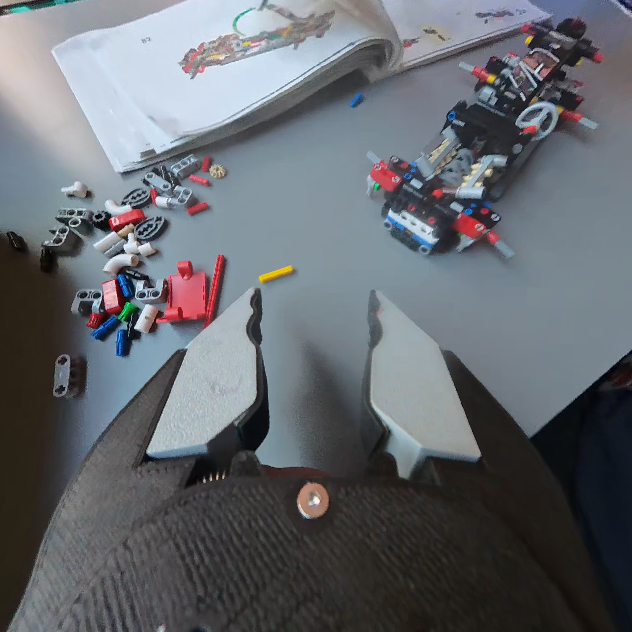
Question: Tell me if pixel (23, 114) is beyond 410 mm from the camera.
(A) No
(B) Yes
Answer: (A)

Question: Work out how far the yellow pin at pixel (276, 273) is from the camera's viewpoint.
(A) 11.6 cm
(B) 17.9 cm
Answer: (B)

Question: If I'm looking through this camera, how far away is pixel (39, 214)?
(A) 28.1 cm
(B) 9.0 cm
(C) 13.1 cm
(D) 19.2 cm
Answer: (D)

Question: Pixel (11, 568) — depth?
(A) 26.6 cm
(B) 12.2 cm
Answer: (B)

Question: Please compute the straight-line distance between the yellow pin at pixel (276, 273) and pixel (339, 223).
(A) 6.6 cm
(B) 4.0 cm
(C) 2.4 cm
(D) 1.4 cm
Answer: (A)

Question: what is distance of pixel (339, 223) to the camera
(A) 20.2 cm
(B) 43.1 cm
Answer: (A)

